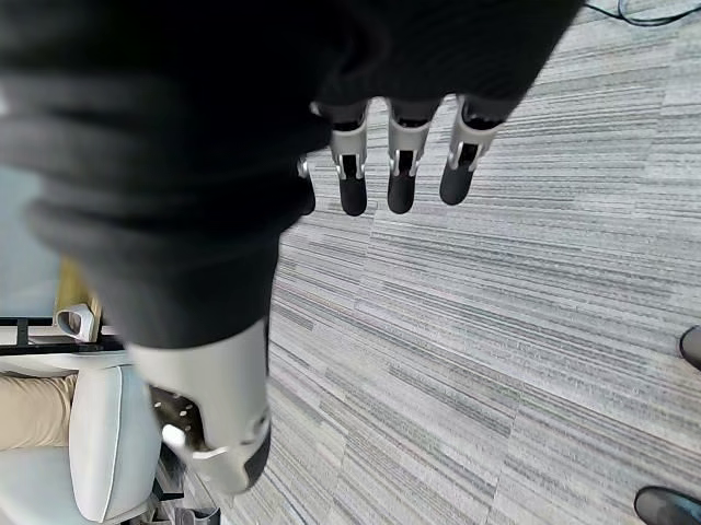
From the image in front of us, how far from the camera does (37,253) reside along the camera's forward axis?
41.96 inches

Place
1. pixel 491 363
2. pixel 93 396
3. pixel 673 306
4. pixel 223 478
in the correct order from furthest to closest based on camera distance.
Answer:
pixel 93 396
pixel 491 363
pixel 673 306
pixel 223 478

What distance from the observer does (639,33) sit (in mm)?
521

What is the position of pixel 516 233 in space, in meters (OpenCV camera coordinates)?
(0.332, -0.086, 0.629)

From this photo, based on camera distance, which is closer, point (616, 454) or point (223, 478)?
point (223, 478)

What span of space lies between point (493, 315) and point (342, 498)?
59.9cm

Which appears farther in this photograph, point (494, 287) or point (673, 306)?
point (494, 287)

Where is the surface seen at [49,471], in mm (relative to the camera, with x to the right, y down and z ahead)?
(-1177, 793, 1416)

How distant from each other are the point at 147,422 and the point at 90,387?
0.245 m

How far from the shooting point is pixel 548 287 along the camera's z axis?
0.584 metres

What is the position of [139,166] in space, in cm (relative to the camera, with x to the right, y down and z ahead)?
(-2.7, -1.6, 4.7)

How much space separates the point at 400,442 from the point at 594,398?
0.388 m

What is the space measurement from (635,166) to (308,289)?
775 mm

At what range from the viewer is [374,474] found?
0.806 metres

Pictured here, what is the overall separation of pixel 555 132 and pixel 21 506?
2.035 m

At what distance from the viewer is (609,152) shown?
539mm

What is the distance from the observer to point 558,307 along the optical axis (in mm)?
569

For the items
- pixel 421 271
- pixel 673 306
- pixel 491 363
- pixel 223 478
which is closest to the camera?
pixel 223 478

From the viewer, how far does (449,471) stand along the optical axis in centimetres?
67.4

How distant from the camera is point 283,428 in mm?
1066

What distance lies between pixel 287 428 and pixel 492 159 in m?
0.906

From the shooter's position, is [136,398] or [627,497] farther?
[136,398]

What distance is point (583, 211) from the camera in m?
0.558
